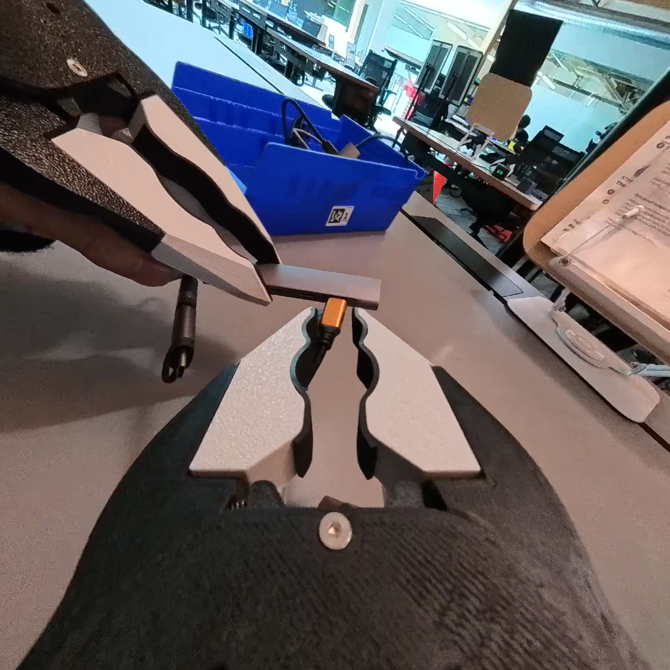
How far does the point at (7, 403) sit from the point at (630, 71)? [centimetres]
774.6cm
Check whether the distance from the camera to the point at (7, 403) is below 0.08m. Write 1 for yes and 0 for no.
0
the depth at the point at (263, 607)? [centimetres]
4.1cm
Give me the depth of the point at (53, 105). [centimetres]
9.7cm
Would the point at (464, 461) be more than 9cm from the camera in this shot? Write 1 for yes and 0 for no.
0
